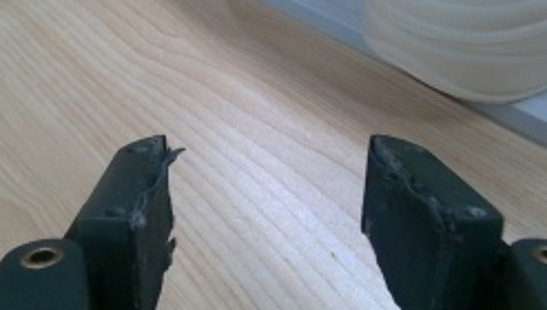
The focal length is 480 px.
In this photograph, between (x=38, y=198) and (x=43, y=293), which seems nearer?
(x=43, y=293)

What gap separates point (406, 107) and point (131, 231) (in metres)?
0.173

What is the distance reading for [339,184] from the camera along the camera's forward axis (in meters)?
0.205

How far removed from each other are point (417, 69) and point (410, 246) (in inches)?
4.72

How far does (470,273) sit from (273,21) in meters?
0.210

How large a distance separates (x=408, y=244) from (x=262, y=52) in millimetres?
182

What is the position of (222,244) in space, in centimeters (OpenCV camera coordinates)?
(-2.1, 3.7, 19.9)

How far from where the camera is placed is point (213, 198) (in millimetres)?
211

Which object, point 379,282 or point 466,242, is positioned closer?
point 466,242

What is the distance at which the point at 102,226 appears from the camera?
0.069 m

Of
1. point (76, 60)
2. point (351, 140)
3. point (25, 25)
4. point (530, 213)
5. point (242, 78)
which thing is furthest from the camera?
point (25, 25)

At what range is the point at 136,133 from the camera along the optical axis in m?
0.238

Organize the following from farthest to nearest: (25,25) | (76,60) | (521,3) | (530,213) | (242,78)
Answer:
(25,25)
(76,60)
(242,78)
(530,213)
(521,3)

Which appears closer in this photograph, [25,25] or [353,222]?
[353,222]

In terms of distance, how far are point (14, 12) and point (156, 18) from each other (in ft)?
0.366

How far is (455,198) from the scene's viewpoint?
7.9 cm

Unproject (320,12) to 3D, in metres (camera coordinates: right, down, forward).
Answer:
(0.023, -0.072, 0.245)

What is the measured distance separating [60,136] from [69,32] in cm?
8.1

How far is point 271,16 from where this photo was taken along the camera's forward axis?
26.5 cm

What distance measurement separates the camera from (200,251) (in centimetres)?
19.9

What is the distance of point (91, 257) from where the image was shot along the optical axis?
7.0cm

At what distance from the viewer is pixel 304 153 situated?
21.6cm

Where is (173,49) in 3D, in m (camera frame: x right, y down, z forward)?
(-0.056, -0.059, 0.265)
